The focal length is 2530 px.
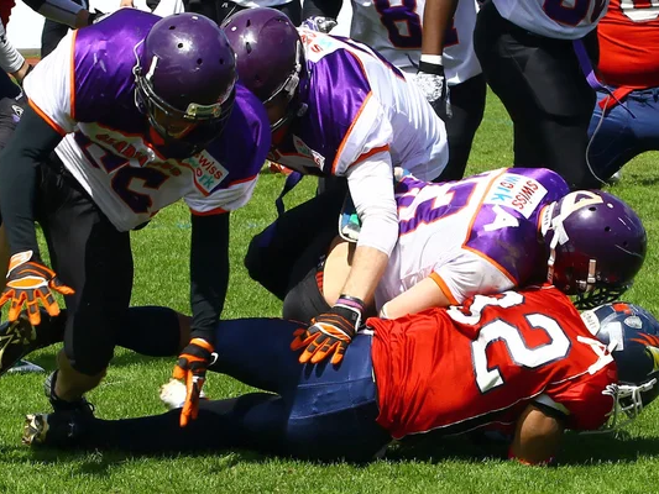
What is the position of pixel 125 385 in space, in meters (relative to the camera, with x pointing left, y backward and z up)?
(0.81, -10.08, -0.55)

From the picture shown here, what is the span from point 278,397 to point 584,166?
7.49 ft

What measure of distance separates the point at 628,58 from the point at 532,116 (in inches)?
92.6

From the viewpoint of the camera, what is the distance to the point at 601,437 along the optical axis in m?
8.75

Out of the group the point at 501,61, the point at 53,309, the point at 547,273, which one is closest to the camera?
the point at 53,309

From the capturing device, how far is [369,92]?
8828mm

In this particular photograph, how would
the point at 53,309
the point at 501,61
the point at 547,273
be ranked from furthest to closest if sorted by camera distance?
1. the point at 501,61
2. the point at 547,273
3. the point at 53,309

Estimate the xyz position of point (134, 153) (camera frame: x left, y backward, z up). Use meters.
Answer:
(0.62, -8.09, 0.30)

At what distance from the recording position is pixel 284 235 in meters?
9.84

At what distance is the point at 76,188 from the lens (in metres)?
8.55

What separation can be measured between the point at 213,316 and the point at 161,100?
2.82 feet

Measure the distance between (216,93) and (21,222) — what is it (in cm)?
69

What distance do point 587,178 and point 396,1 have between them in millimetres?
2826

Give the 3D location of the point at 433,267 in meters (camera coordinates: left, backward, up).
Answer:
(-0.35, -8.59, -0.07)

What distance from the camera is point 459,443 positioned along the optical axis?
8.59m

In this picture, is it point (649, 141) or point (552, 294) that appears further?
point (649, 141)

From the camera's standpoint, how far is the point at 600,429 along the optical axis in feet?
26.0

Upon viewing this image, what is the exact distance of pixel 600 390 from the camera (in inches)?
298

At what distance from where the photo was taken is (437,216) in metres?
8.65

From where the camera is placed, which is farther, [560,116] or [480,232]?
[560,116]

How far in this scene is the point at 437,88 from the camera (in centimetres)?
1011

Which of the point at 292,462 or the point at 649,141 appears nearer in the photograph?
the point at 292,462

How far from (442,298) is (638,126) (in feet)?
11.7
